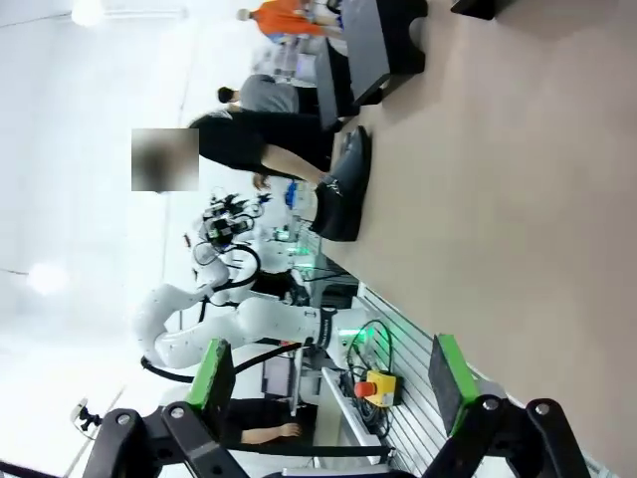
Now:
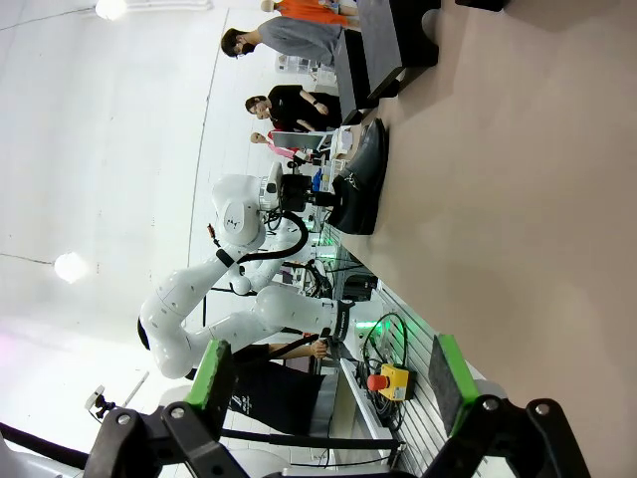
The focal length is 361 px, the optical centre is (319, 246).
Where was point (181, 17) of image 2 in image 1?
[157, 25]
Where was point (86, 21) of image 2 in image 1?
[61, 27]
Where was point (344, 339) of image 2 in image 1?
[327, 347]
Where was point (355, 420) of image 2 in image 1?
[341, 429]
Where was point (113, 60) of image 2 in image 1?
[89, 68]
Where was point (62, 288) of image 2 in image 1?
[36, 300]
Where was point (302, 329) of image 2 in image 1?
[283, 338]
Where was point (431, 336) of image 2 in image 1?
[420, 339]
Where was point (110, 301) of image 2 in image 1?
[85, 313]
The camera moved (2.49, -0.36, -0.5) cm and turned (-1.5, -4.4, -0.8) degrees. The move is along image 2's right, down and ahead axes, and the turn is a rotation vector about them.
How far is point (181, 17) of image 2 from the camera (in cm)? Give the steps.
Match in image 1: (157, 25)
Lens distortion: too large to triangulate
Depth by eye ≈ 404.8 cm
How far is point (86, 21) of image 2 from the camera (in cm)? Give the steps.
Match in image 1: (61, 27)
Lens distortion: too large to triangulate
Depth by eye ≈ 366.2 cm
